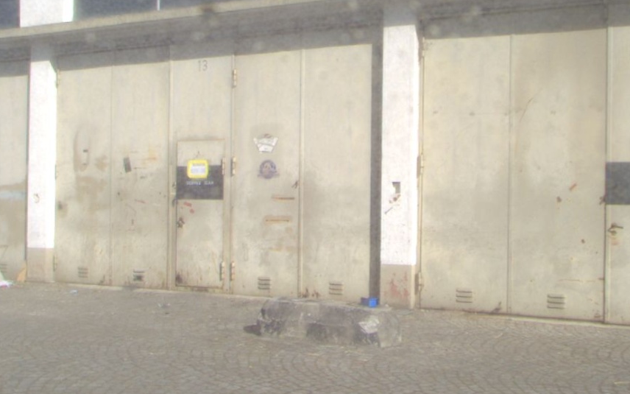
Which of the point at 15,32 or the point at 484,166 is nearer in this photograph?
the point at 484,166

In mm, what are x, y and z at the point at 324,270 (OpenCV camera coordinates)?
(126, 944, 9701)

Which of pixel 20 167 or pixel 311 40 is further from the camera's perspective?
pixel 20 167

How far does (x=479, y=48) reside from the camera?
29.4ft

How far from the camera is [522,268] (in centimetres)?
870

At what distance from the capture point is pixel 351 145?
378 inches

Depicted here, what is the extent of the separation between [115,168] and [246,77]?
2584 millimetres

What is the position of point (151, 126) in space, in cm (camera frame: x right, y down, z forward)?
(-247, -103, 1085)

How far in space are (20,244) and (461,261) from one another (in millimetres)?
7291

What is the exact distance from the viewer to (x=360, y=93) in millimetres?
9535

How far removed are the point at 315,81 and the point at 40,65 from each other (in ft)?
16.0

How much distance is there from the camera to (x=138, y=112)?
35.9 ft

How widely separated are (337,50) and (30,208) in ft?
18.7

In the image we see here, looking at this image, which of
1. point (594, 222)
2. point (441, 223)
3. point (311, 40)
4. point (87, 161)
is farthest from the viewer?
point (87, 161)

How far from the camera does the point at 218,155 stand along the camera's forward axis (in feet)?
34.1

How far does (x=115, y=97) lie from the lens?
11127 millimetres

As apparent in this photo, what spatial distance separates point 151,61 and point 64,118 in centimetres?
189

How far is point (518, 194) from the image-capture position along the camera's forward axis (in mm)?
8731

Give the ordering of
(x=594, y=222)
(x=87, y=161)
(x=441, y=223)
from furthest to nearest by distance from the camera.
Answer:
(x=87, y=161) → (x=441, y=223) → (x=594, y=222)

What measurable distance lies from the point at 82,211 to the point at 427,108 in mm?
5710

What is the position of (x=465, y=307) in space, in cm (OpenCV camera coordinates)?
(184, 131, 896)

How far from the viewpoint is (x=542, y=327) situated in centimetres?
837

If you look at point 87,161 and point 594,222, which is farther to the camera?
point 87,161
